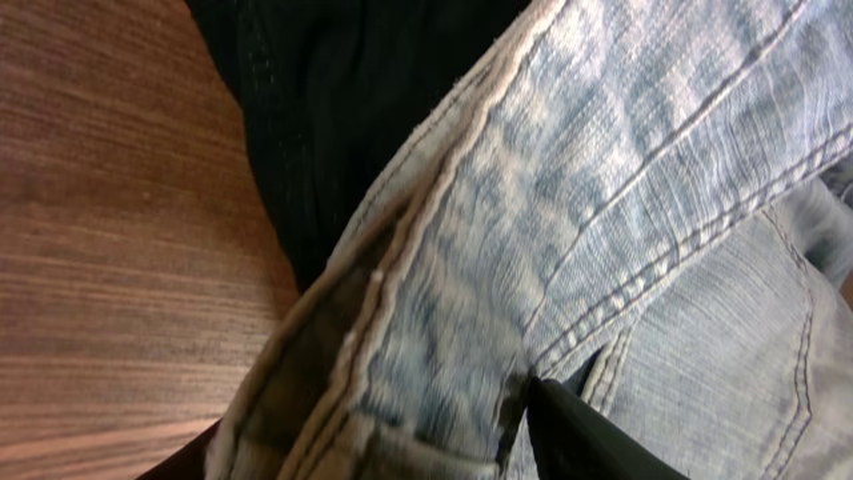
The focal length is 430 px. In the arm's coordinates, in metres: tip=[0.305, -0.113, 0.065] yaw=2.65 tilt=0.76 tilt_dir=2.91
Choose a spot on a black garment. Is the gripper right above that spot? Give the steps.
Black garment: at (339, 68)
Going straight down, the gripper lands at: (276, 299)
Error right in the image ~ 0.018 m
Error up in the image ~ 0.074 m
Image right, in the arm's axes = (cos(yaw), sin(yaw)) = (cos(2.65), sin(2.65)) = (-0.882, 0.472)
Image up, in the arm's axes = (-sin(yaw), cos(yaw)) = (-0.472, -0.882)
Move = error right * image right + error up * image up = 0.018 * (-0.882, 0.472) + 0.074 * (-0.472, -0.882) = (-0.051, -0.057) m
Goal = tip + move = (0.305, -0.113) + (-0.051, -0.057) = (0.254, -0.170) m
Distance to move = sqrt((-0.051)**2 + (-0.057)**2) = 0.076 m
Lined up (within 0.02 m)? 0.076 >= 0.02, so no
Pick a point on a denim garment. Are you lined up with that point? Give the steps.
Denim garment: at (593, 228)
Going straight down, the gripper lands at: (276, 299)
Error right in the image ~ 0.077 m
Error up in the image ~ 0.026 m
Image right, in the arm's axes = (cos(yaw), sin(yaw)) = (cos(2.65), sin(2.65)) = (-0.882, 0.472)
Image up, in the arm's axes = (-sin(yaw), cos(yaw)) = (-0.472, -0.882)
Move = error right * image right + error up * image up = 0.077 * (-0.882, 0.472) + 0.026 * (-0.472, -0.882) = (-0.080, 0.013) m
Goal = tip + move = (0.305, -0.113) + (-0.080, 0.013) = (0.225, -0.100) m
Distance to move = sqrt((-0.080)**2 + 0.013**2) = 0.081 m
Lined up (within 0.02 m)? 0.081 >= 0.02, so no
